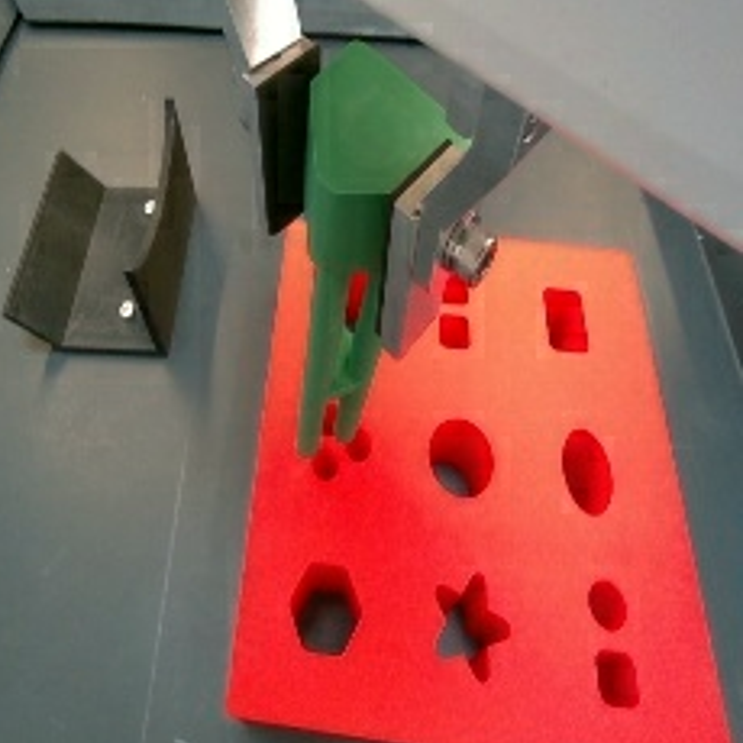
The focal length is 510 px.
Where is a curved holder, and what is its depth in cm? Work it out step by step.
Position in the image: (101, 269)
Edges: (41, 211), (184, 237)
Apparent size = √((184 - 41)² + (237 - 211)²) = 145 px
Real size ≈ 10.8 cm
Distance = focal length · real size / apparent size = 510 · 10.8 / 145 = 38.0 cm
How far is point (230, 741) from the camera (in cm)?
27.1
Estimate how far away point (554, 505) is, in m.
0.267
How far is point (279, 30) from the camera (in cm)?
13.6
